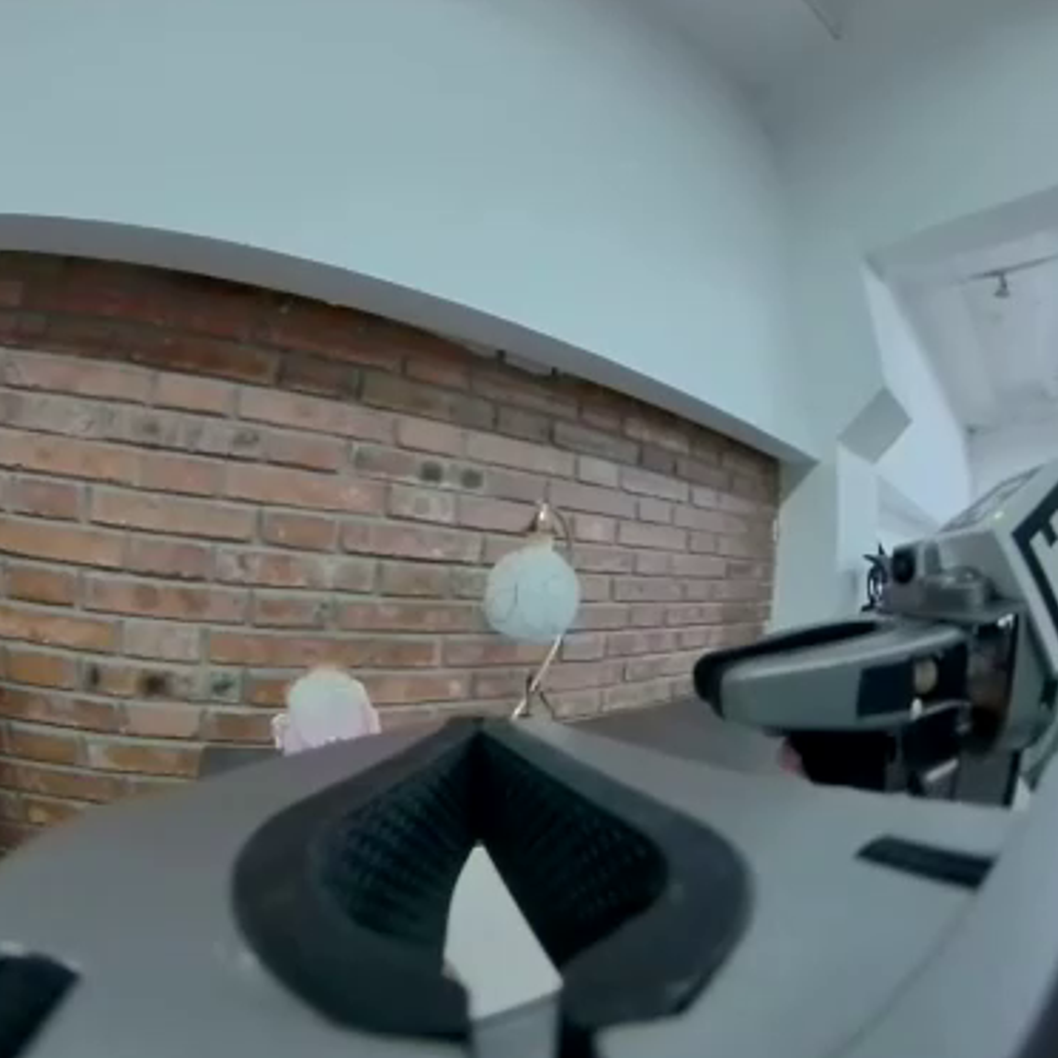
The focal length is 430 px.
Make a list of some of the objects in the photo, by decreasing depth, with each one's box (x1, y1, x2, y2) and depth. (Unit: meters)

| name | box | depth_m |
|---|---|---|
| white globe lamp | [483, 506, 580, 717] | 0.535 |
| pink white plush toy | [273, 668, 381, 757] | 0.436 |

